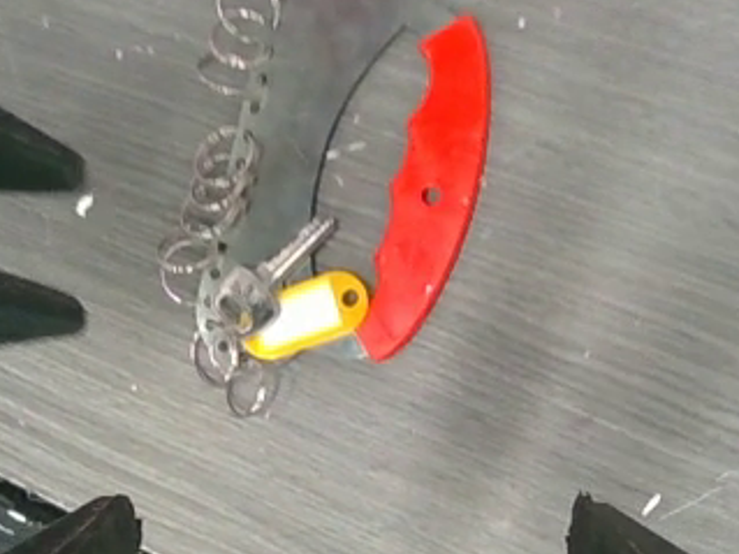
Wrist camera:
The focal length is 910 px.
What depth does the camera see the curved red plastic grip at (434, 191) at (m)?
About 0.309 m
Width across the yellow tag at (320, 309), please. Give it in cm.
About 2.4 cm
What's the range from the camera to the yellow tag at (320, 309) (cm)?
About 31.7 cm
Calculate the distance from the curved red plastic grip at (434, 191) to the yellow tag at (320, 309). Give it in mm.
About 56 mm
